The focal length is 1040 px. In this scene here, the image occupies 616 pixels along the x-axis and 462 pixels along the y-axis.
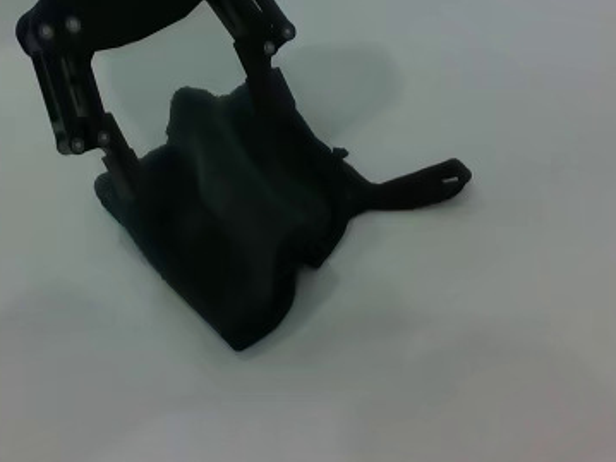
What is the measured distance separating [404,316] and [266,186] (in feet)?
0.24

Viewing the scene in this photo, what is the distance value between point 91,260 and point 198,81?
0.12m

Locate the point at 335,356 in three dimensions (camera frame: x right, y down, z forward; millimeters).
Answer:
(10, 47, 393)

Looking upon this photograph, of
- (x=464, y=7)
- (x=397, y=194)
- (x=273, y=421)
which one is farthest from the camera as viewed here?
(x=464, y=7)

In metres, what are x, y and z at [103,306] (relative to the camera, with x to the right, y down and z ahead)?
(-0.080, 0.030, 0.406)

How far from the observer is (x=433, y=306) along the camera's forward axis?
0.41 metres

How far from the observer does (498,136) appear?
1.539 ft

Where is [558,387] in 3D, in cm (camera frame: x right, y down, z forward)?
(8.9, 5.6, 38.7)

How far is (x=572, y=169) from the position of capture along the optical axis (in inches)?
17.97

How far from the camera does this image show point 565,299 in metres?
0.41

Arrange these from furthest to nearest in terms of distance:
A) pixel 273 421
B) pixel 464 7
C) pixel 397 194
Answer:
1. pixel 464 7
2. pixel 397 194
3. pixel 273 421

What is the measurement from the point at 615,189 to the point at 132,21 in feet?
0.73

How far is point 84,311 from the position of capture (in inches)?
15.92

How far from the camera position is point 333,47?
0.51 m

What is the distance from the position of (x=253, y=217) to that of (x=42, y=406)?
0.340 ft

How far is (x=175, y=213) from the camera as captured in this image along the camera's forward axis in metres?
0.41

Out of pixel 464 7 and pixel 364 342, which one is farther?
pixel 464 7

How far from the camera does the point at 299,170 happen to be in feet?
1.40

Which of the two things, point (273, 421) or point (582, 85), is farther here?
point (582, 85)

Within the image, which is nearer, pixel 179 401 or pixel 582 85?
pixel 179 401

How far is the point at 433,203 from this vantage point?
0.44 meters

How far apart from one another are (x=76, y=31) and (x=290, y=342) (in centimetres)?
14.2

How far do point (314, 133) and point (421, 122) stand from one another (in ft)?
0.16
